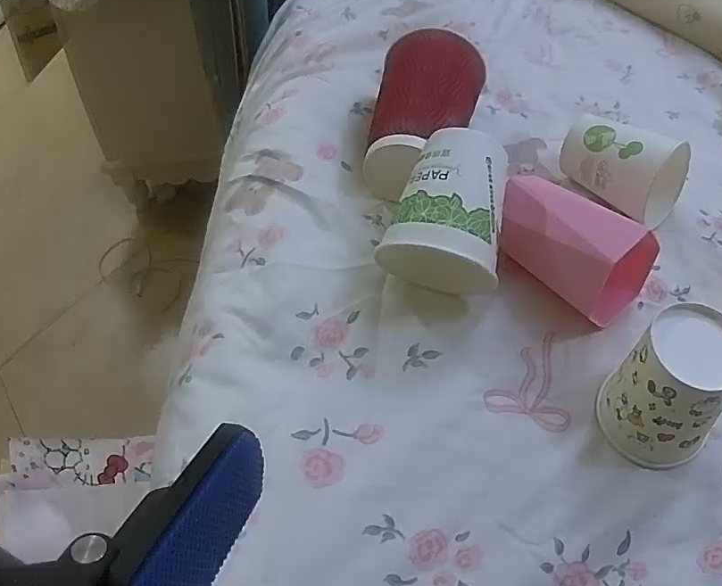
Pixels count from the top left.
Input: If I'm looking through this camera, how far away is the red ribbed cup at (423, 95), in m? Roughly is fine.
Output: 0.37 m
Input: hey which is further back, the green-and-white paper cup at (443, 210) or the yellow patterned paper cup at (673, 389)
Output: the green-and-white paper cup
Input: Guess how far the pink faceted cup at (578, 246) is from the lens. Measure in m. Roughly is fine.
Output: 0.28 m
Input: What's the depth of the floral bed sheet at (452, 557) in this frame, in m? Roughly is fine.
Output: 0.23 m
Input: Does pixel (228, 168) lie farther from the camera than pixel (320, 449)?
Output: yes
